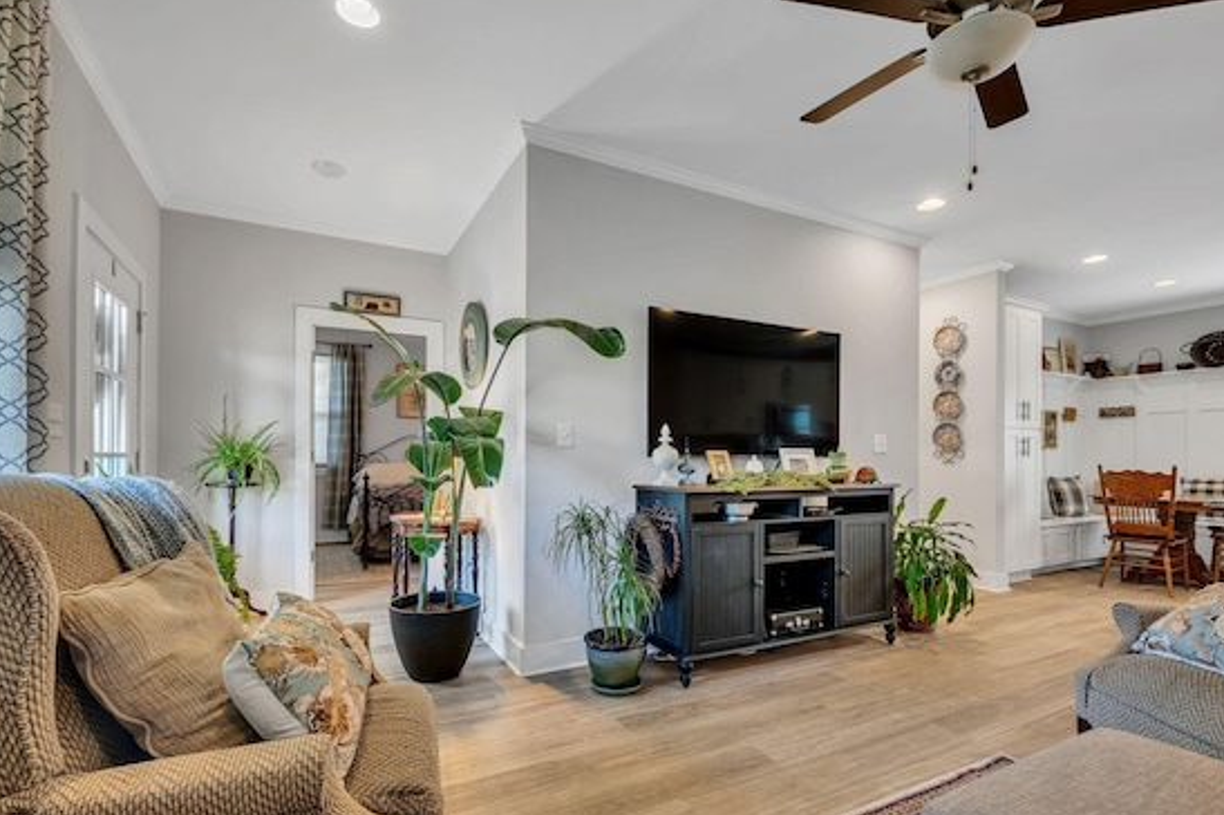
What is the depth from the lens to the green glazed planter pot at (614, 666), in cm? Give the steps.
Edge pixels: (613, 628), (613, 696)
Actual span across the view ≈ 31.0 cm
Span in the image = 696 − 628 = 68 px
Focal length ≈ 610 px
Distance from the camera = focal length × actual span / span in the image = 610 × 31.0 / 68 = 278.1 cm
